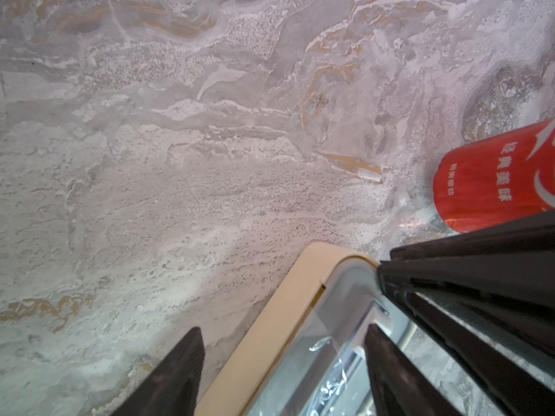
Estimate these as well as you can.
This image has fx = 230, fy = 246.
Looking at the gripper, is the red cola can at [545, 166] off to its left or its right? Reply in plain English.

Horizontally, the red cola can at [545, 166] is offset from the gripper to the right.

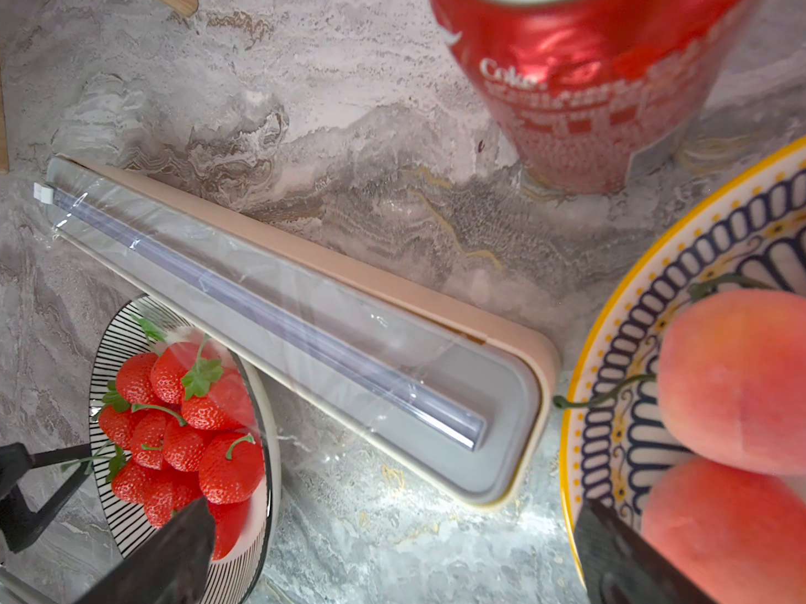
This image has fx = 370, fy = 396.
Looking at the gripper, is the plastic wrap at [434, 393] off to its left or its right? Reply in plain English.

Horizontally, the plastic wrap at [434, 393] is offset from the gripper to the right.

